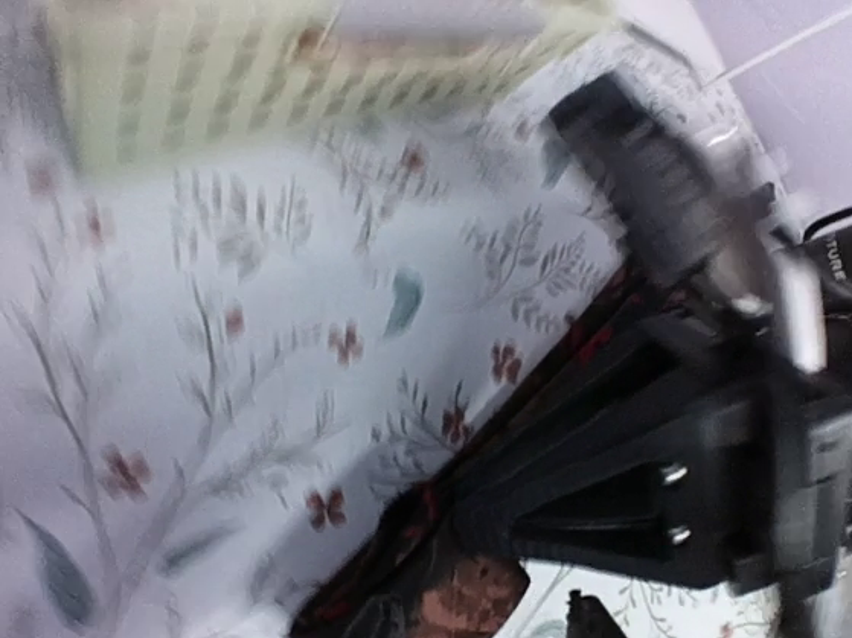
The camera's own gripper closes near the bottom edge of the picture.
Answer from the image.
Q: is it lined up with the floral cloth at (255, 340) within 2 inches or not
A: No
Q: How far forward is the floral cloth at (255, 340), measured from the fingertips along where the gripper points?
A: About 0.078 metres
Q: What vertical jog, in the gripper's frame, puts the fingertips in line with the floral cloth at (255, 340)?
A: 0.025 metres up
